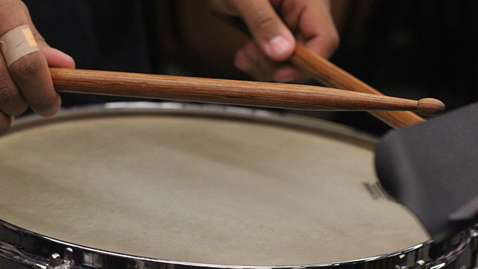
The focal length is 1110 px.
Query: 40 cm: is the wooden drumstick located at (211, 91) farther than that from the camera?
(1) Yes (2) No
Result: (1) Yes
Query: Guess how far the beige bandage on finger located at (17, 44) is from the lens.
(1) 119.5 cm (2) 75.3 cm
Result: (2) 75.3 cm
Query: So which is further, the point at (140, 195) or the point at (84, 19)?
(1) the point at (140, 195) (2) the point at (84, 19)
Result: (2) the point at (84, 19)
Query: distance from the wooden drumstick located at (211, 91) to the beige bandage on finger located at (17, 44)?
(1) 21.7 cm (2) 13.5 cm
Result: (2) 13.5 cm
Query: Tell me the distance between the point at (198, 207) and the point at (140, 195).
(1) 8.1 cm (2) 4.6 cm
Result: (2) 4.6 cm
Query: How far away from the viewer does the point at (50, 148) sit?
(1) 91.7 cm (2) 42.5 cm
Result: (1) 91.7 cm
